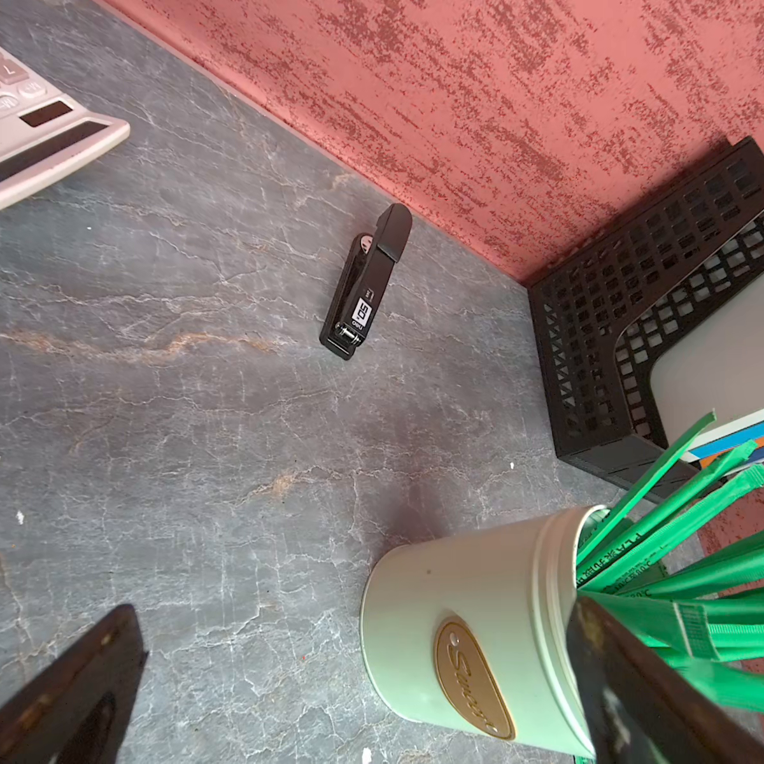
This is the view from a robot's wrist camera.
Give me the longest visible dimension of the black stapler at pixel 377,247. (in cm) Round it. 15
